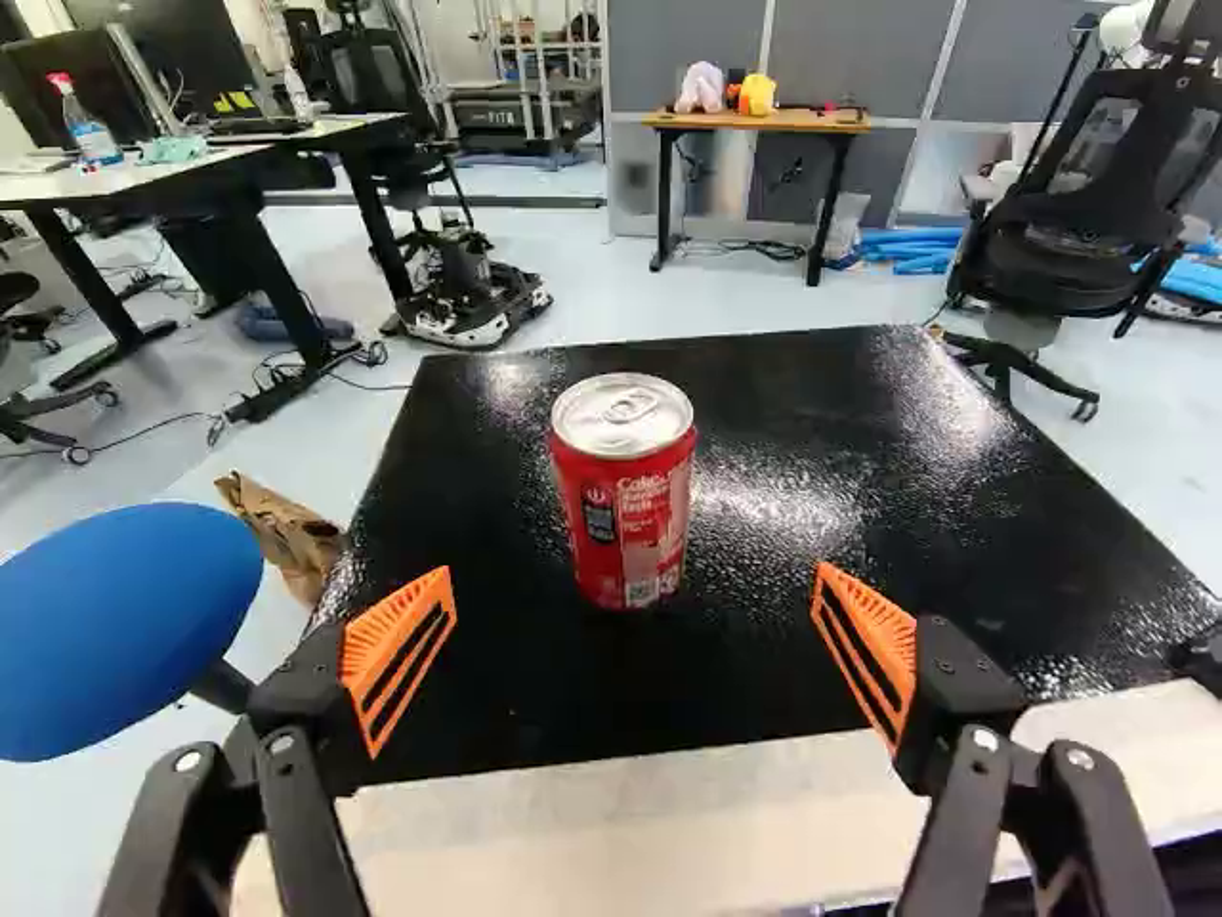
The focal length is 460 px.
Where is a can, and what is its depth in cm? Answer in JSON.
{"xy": [625, 499], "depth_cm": 17.4}
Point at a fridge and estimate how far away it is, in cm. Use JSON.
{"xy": [776, 430], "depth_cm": 32.7}
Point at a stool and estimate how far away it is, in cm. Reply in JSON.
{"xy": [115, 633], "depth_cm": 44.8}
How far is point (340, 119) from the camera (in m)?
1.647
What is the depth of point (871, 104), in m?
2.285
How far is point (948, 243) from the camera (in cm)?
250.4
